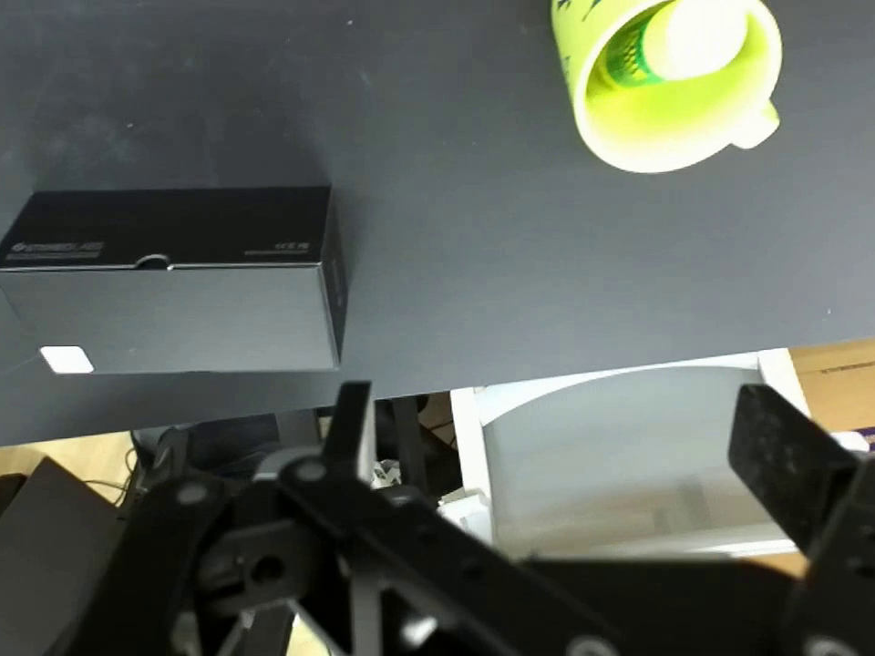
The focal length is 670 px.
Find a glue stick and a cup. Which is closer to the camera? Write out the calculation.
Glue stick: pixel (693, 42), depth ≈ 26.2 cm
Cup: pixel (648, 137), depth ≈ 32.9 cm
Compare the depths: 26.2 < 32.9
Closer: glue stick
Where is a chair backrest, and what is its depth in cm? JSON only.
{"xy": [620, 447], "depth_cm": 102.1}
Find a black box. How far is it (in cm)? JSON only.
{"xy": [163, 314], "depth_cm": 42.7}
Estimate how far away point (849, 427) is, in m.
1.48
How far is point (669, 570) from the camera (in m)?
0.09
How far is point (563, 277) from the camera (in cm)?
51.8
